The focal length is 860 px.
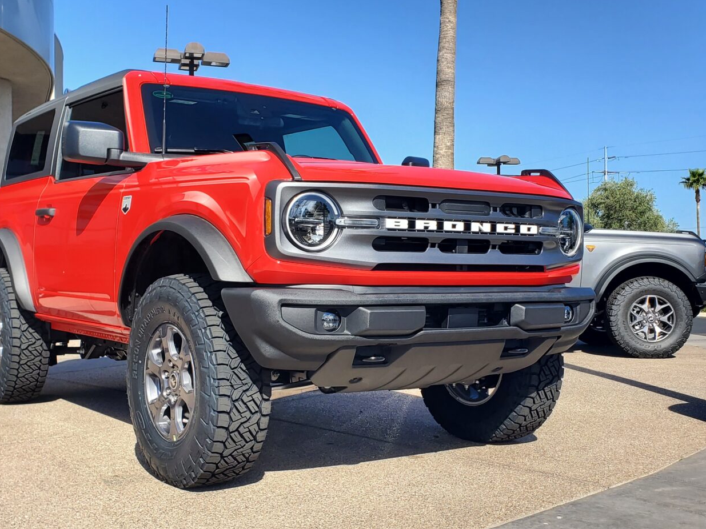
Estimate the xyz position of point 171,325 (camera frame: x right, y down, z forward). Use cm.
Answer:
(-81, 27, 382)

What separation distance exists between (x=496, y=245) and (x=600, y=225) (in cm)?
5380

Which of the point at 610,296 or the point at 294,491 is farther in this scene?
the point at 610,296

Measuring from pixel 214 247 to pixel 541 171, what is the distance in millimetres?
2084

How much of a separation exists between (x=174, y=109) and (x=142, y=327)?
4.50 feet

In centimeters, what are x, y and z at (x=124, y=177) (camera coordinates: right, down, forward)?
(-119, -45, 444)

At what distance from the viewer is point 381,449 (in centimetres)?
468

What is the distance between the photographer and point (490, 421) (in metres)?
4.73

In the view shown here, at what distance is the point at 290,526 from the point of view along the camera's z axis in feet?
10.7

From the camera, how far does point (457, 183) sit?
3770 mm

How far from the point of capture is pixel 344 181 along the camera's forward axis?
3.47 meters

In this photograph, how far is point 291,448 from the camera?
4.67 meters

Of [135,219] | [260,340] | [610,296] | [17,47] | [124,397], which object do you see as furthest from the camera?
[17,47]

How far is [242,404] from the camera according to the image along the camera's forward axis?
352cm

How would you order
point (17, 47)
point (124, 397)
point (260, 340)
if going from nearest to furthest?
point (260, 340), point (124, 397), point (17, 47)

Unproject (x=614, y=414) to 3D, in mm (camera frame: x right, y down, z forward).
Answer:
(1748, 1005, 5808)

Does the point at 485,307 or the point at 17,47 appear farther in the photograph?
the point at 17,47

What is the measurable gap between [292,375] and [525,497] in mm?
1133

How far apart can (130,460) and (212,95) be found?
208cm

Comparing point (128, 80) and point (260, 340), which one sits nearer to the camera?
point (260, 340)

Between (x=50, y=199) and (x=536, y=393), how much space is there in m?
3.16

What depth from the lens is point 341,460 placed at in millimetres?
4405

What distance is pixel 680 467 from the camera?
14.1 feet
